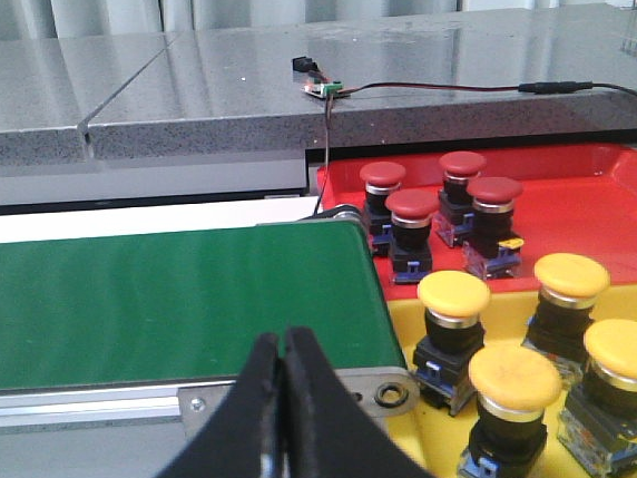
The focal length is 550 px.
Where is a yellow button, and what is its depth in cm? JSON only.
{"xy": [456, 294], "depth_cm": 29.3}
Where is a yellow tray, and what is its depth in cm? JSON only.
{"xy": [433, 437], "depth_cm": 30.9}
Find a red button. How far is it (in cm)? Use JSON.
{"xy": [379, 174], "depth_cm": 44.1}
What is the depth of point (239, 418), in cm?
7.9
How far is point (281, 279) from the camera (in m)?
0.33
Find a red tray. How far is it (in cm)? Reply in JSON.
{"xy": [577, 205], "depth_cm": 52.8}
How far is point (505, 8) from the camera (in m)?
1.13
